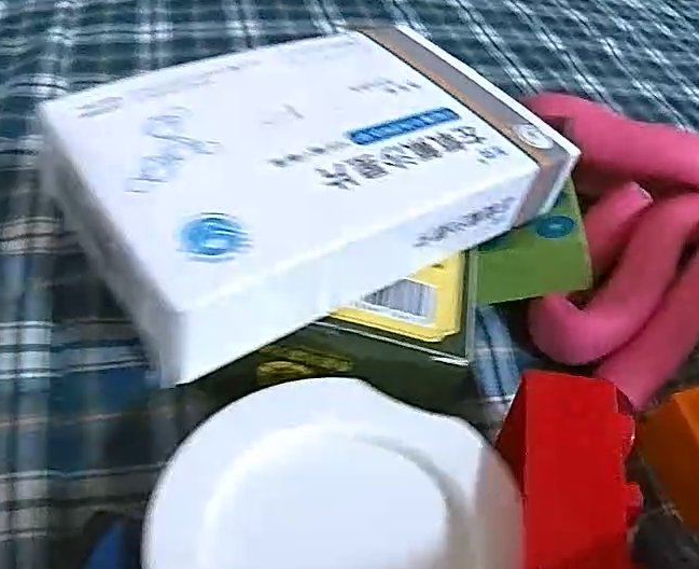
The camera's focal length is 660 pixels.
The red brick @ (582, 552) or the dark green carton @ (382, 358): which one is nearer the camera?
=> the red brick
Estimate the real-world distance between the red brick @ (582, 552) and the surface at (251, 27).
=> around 9.4 in
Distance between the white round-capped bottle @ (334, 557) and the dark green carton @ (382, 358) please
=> around 1.6 in
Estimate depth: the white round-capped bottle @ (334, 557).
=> around 3.8 in
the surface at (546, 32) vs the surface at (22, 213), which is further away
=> the surface at (546, 32)
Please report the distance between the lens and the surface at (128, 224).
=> around 4.0 in
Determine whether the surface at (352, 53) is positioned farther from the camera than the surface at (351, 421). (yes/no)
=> yes
